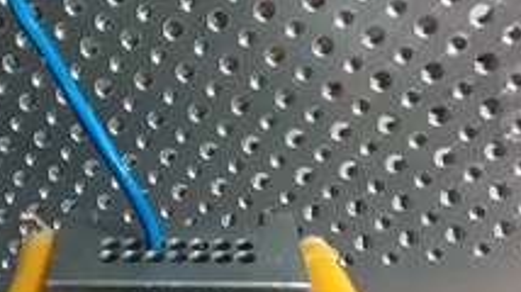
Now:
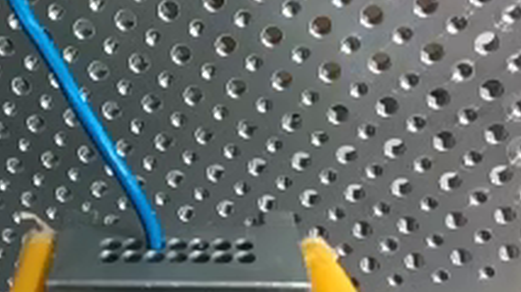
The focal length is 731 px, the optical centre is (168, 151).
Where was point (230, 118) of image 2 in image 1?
[223, 94]
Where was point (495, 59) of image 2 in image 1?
[490, 32]
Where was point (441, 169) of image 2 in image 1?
[436, 144]
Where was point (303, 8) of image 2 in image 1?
out of view
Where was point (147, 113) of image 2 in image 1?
[140, 90]
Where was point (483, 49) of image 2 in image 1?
[478, 22]
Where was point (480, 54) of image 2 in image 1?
[475, 27]
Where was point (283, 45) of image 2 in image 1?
[276, 19]
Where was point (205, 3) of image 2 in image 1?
out of view
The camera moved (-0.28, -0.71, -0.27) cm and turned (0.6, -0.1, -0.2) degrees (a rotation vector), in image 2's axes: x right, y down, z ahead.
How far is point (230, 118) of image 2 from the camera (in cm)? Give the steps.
Same point in image 1: (223, 94)
Lens distortion: small
Without the rotation = (223, 94) rotated by (-0.6, 0.1, 0.2) degrees = (224, 102)
Shift in y = 102 − 118 = -16 px
Pixels from centre = 102 − 151 = -49 px
Depth = (focal length × move down − pixels from centre × move ahead) / shift = (731 × (-0.71) − (-49) × (-0.27)) / (-16) = (-519.01 − 13.23) / (-16) = -532.24 / (-16) = 33.3 cm
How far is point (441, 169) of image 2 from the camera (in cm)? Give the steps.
Same point in image 1: (436, 144)
Lens distortion: small
Without the rotation = (436, 144) rotated by (-0.6, 0.1, 0.2) degrees = (437, 153)
Shift in y = 153 − 169 = -16 px
Pixels from centre = 153 − 151 = 2 px
Depth = (focal length × move down − pixels from centre × move ahead) / shift = (731 × (-0.71) − 2 × (-0.27)) / (-16) = (-519.01 − (-0.54)) / (-16) = -518.47 / (-16) = 32.4 cm
